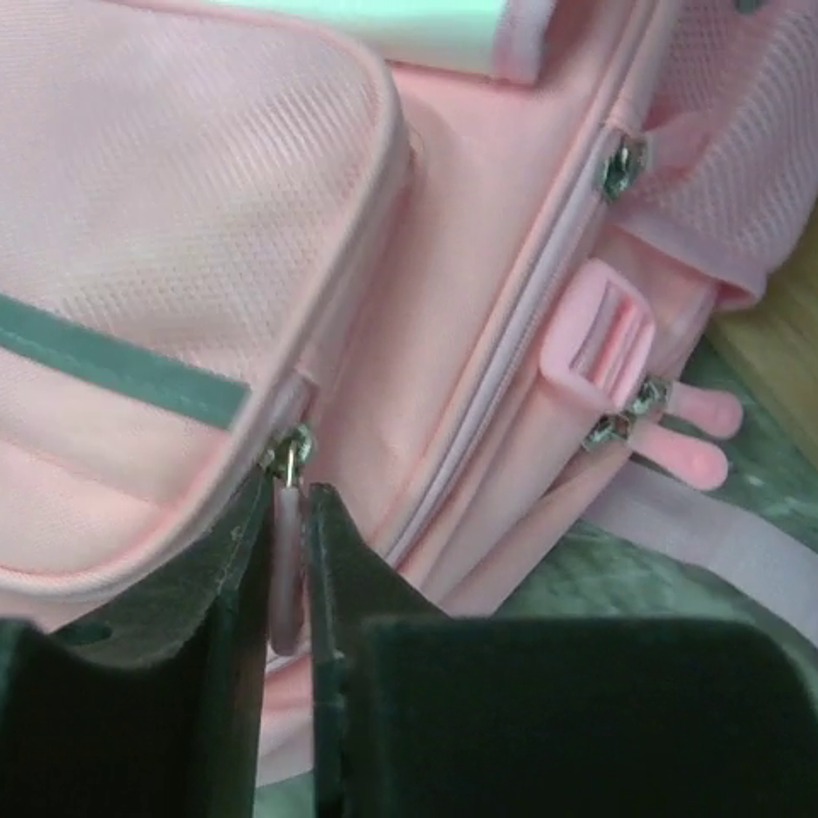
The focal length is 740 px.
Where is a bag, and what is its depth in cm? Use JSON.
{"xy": [96, 254], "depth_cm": 15.8}
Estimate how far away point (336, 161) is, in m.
0.147
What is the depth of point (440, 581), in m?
0.189
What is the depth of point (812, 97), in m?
0.199
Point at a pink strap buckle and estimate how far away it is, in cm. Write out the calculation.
Position in the image: (604, 322)
Endpoints: (572, 396), (629, 281)
Span in the image = √((629 - 572)² + (396 - 281)²) = 128 px
Actual span ≈ 3.1 cm
Depth = focal length · actual span / span in the image = 740 · 3.1 / 128 = 17.9 cm
